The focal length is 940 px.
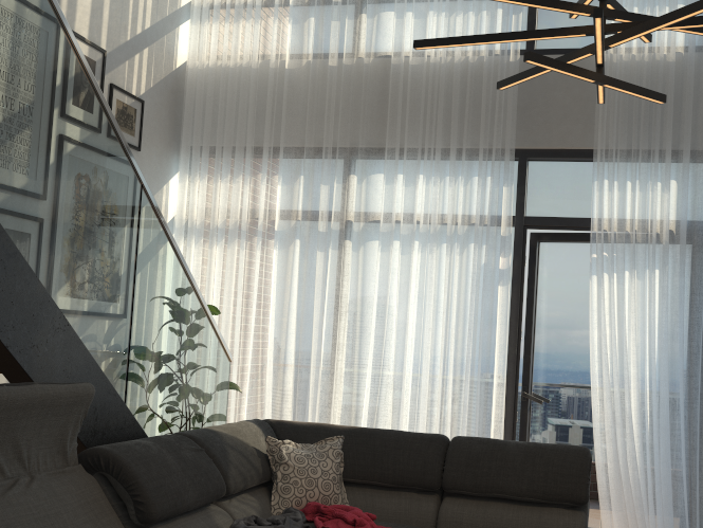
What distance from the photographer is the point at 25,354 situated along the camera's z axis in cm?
302

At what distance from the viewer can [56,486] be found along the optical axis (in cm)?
291

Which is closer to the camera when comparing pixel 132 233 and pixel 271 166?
pixel 132 233

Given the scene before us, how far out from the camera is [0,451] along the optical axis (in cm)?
273

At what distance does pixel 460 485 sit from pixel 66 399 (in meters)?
1.91

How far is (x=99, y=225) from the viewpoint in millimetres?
3507

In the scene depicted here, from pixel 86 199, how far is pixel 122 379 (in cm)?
75

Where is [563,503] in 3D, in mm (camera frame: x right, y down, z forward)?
(924, 1040, 4040)

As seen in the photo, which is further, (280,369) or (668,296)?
(280,369)

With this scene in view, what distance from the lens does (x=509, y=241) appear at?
5.88 m

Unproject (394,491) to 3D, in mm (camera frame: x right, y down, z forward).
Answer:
(199, 1043, 4268)

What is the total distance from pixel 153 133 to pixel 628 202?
311cm

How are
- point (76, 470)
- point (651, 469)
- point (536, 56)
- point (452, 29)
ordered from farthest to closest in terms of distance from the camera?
1. point (452, 29)
2. point (651, 469)
3. point (76, 470)
4. point (536, 56)

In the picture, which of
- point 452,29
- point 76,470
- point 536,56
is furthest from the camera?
point 452,29

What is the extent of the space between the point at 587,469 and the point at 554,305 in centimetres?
222

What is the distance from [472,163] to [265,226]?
4.68 ft

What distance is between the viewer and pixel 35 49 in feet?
10.1

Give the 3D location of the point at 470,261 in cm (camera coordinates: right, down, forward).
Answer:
(77, -1, 606)

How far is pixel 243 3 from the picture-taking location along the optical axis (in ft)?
21.5

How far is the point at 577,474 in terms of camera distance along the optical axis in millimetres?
4078

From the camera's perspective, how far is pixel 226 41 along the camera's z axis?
21.4 ft

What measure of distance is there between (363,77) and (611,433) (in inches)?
111

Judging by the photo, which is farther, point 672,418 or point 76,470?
point 672,418
